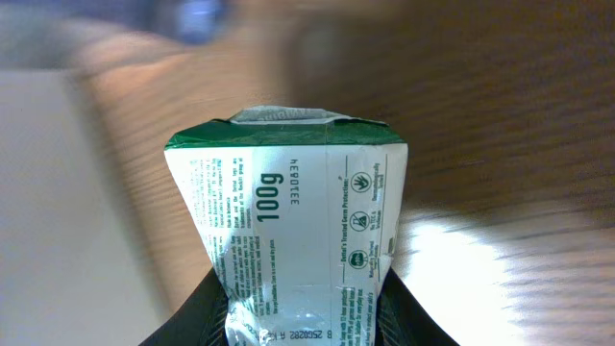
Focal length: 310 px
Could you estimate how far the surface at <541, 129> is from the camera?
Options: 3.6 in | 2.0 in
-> 3.6 in
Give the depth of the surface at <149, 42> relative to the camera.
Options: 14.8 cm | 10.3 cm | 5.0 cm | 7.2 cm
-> 14.8 cm
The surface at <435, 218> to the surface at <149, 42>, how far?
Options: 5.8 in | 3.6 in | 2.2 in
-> 5.8 in
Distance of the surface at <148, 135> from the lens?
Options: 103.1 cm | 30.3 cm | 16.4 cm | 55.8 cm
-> 16.4 cm
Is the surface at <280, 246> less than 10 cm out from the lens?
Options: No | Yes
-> Yes
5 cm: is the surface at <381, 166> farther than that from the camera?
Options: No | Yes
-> Yes
